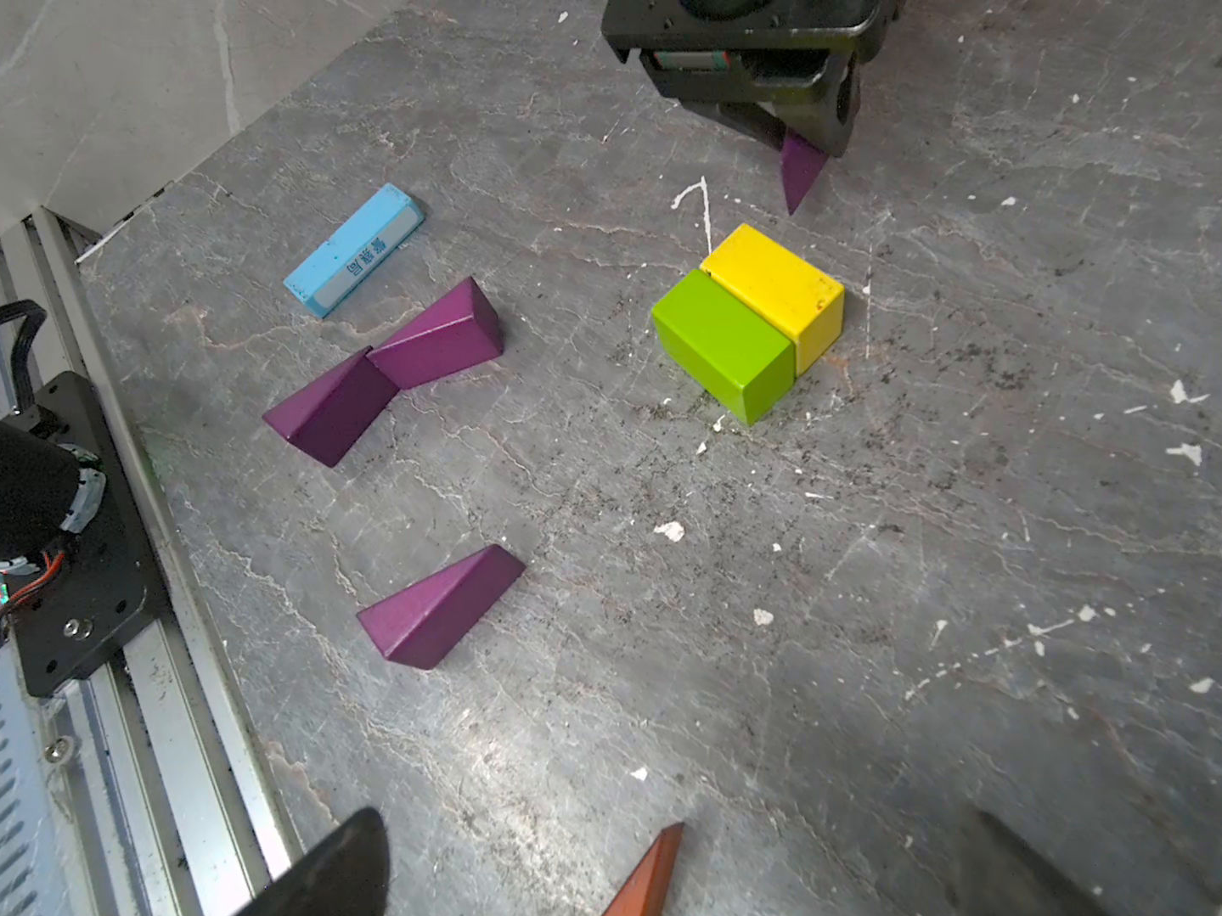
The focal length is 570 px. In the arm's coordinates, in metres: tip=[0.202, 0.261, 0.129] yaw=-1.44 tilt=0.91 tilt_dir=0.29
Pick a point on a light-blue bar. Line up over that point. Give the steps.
Light-blue bar: at (352, 247)
Where the gripper would land: (748, 814)
Error right in the picture ≈ -0.219 m
Error up in the picture ≈ 0.274 m
Picture right, in the arm's axes = (cos(yaw), sin(yaw)) = (cos(-1.44), sin(-1.44)) = (0.130, -0.991)
Picture up, in the arm's axes = (-sin(yaw), cos(yaw)) = (0.991, 0.130)
Move = error right × picture right + error up × picture up = -0.219 × (0.130, -0.991) + 0.274 × (0.991, 0.130) = (0.243, 0.253) m
Target = tip + move = (0.202, 0.261) + (0.243, 0.253) = (0.445, 0.514) m
Length of the move = √(0.243² + 0.253²) = 0.351 m
Lined up before the move (within 0.02 m)? 0.351 ≥ 0.02, so no
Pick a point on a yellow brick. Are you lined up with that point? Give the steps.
Yellow brick: at (772, 283)
Where the gripper would land: (748, 814)
Error right in the picture ≈ 0.020 m
Error up in the picture ≈ 0.191 m
Picture right, in the arm's axes = (cos(yaw), sin(yaw)) = (cos(-1.44), sin(-1.44)) = (0.130, -0.991)
Picture up, in the arm's axes = (-sin(yaw), cos(yaw)) = (0.991, 0.130)
Move = error right × picture right + error up × picture up = 0.020 × (0.130, -0.991) + 0.191 × (0.991, 0.130) = (0.192, 0.005) m
Target = tip + move = (0.202, 0.261) + (0.192, 0.005) = (0.394, 0.266) m
Length of the move = √(0.192² + 0.005²) = 0.192 m
Lined up (within 0.02 m)? 0.192 ≥ 0.02, so no
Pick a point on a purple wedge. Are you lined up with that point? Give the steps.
Purple wedge: at (799, 175)
Where the gripper would land: (748, 814)
Error right in the picture ≈ 0.036 m
Error up in the picture ≈ 0.242 m
Picture right, in the arm's axes = (cos(yaw), sin(yaw)) = (cos(-1.44), sin(-1.44)) = (0.130, -0.991)
Picture up, in the arm's axes = (-sin(yaw), cos(yaw)) = (0.991, 0.130)
Move = error right × picture right + error up × picture up = 0.036 × (0.130, -0.991) + 0.242 × (0.991, 0.130) = (0.245, -0.004) m
Target = tip + move = (0.202, 0.261) + (0.245, -0.004) = (0.447, 0.257) m
Length of the move = √(0.245² + (-0.004)²) = 0.245 m
Lined up (within 0.02 m)? 0.245 ≥ 0.02, so no
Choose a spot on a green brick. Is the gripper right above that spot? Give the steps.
Green brick: at (726, 343)
Where the gripper would land: (748, 814)
Error right in the picture ≈ 0.000 m
Error up in the picture ≈ 0.165 m
Picture right, in the arm's axes = (cos(yaw), sin(yaw)) = (cos(-1.44), sin(-1.44)) = (0.130, -0.991)
Picture up, in the arm's axes = (-sin(yaw), cos(yaw)) = (0.991, 0.130)
Move = error right × picture right + error up × picture up = 0.000 × (0.130, -0.991) + 0.165 × (0.991, 0.130) = (0.164, 0.021) m
Target = tip + move = (0.202, 0.261) + (0.164, 0.021) = (0.366, 0.282) m
Length of the move = √(0.164² + 0.021²) = 0.165 m
Lined up (within 0.02 m)? 0.165 ≥ 0.02, so no
